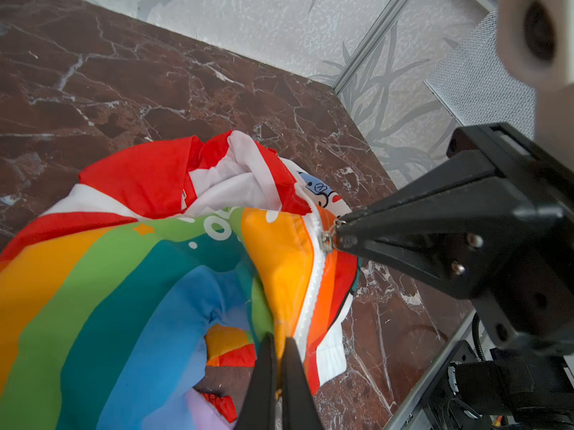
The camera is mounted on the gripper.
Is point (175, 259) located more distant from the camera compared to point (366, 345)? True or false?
False.
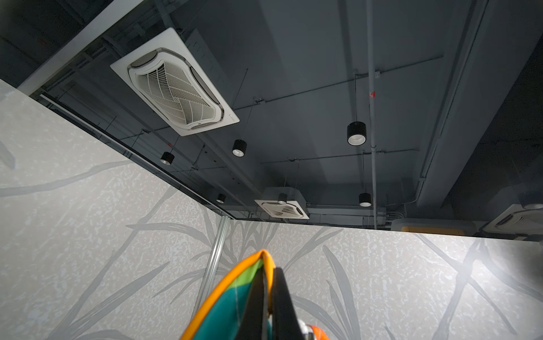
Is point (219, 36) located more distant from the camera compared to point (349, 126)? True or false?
True.
